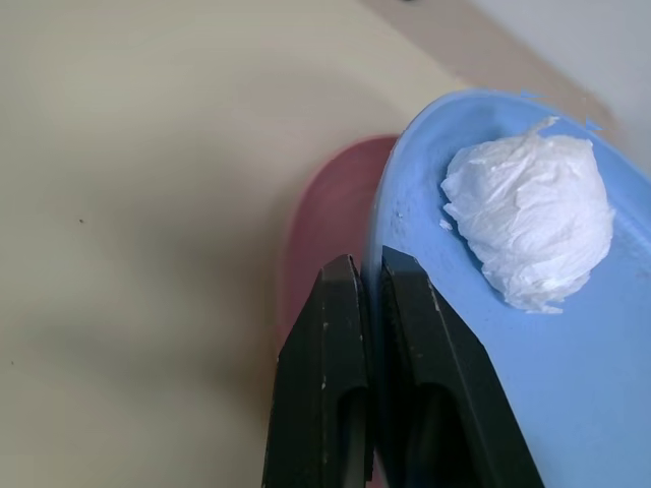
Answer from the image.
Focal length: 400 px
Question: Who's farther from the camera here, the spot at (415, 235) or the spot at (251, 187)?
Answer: The spot at (251, 187) is farther.

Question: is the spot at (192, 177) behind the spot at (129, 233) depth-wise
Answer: yes

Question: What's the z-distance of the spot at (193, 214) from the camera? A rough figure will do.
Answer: I'd say 17 centimeters.

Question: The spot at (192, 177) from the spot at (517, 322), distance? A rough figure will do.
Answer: It's about 14 centimeters.

